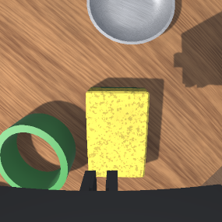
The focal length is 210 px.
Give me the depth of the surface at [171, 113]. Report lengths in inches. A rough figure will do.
About 10 in.
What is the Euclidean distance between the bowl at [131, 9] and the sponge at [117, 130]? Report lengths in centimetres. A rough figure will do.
That's roughly 14 cm.
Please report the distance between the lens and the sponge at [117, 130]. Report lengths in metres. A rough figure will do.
About 0.23 m.
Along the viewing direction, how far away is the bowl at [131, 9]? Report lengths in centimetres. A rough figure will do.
About 22 cm.
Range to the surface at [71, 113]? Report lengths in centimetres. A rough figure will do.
Depth: 26 cm.
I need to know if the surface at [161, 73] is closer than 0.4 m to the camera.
Yes
